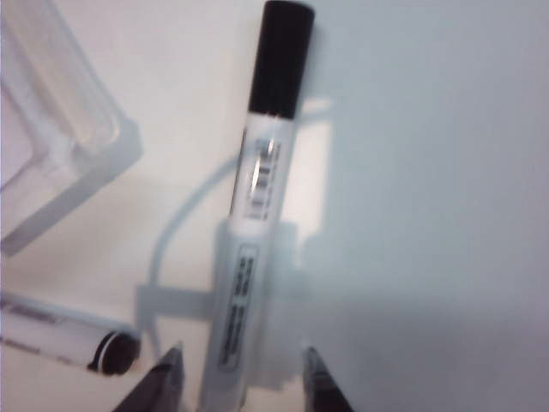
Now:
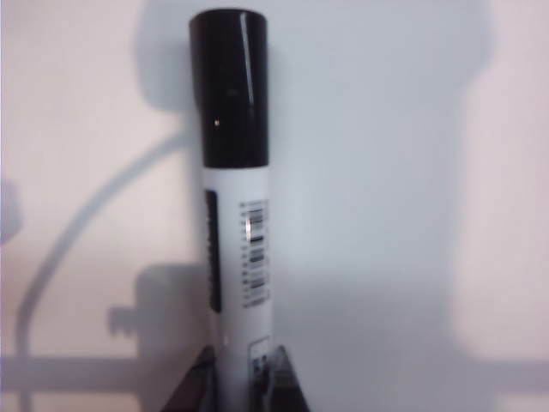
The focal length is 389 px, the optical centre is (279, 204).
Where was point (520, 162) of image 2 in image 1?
out of view
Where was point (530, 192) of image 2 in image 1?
out of view
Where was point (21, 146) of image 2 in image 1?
[145, 96]
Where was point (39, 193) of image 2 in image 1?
[158, 132]
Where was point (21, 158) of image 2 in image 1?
[145, 106]
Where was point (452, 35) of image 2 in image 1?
out of view
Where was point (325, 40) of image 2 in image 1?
out of view
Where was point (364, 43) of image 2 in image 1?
out of view
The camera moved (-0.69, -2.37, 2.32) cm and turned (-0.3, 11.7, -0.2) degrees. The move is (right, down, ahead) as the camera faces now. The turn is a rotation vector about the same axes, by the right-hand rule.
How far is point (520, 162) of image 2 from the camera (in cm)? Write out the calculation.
Match in image 1: out of view, so can't triangulate
Depth by eye ≈ 10.0 cm
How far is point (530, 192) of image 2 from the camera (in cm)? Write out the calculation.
Match in image 1: out of view, so can't triangulate
Depth by eye ≈ 10.2 cm
